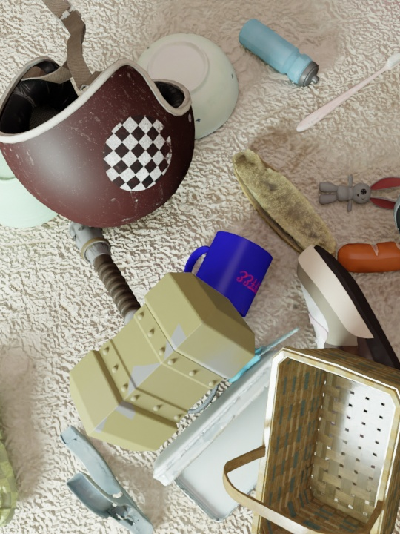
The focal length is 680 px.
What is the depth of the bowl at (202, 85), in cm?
93.7
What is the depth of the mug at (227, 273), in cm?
87.6
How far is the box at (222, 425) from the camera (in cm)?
81.1
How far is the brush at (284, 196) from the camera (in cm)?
90.0
